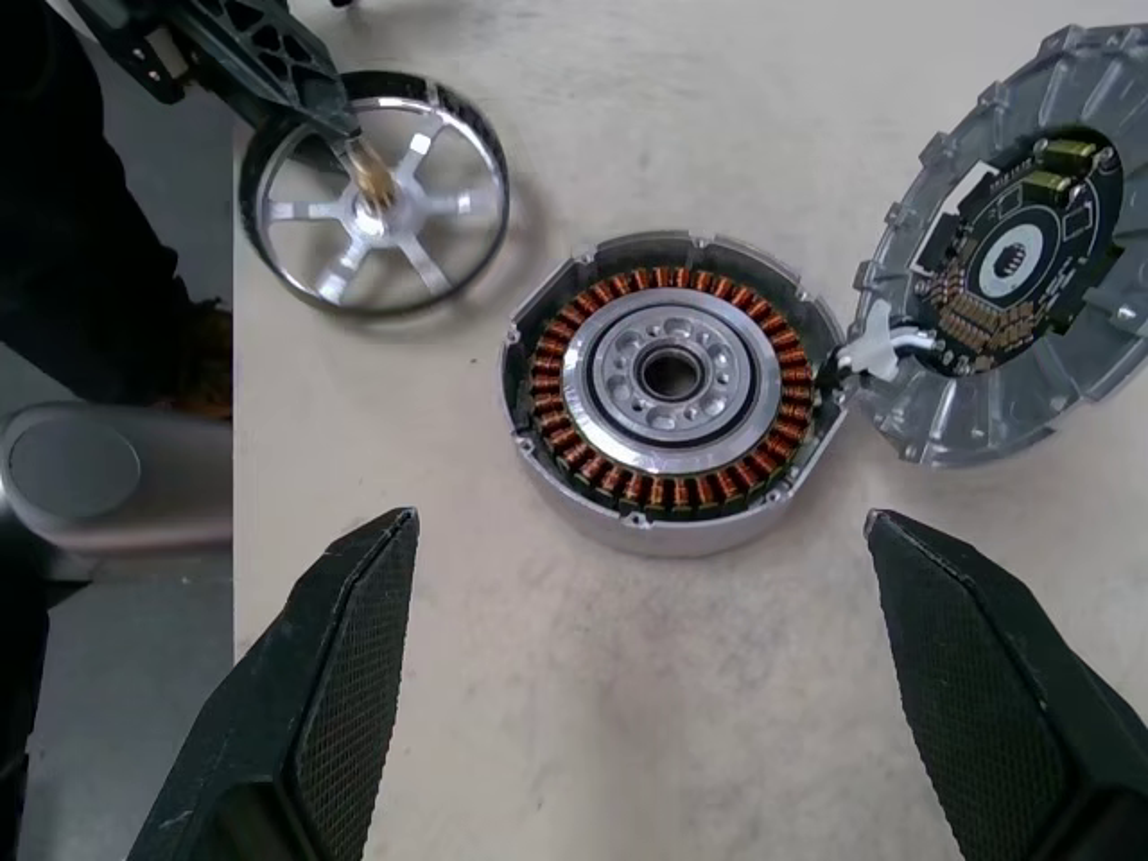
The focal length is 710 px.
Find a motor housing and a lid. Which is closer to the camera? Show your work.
Motor housing: pixel (673, 384), depth ≈ 19.1 cm
Lid: pixel (1005, 269), depth ≈ 14.5 cm
Comparison: 14.5 < 19.1
Closer: lid
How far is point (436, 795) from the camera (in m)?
0.165
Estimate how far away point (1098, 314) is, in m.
0.116
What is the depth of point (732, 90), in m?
0.275
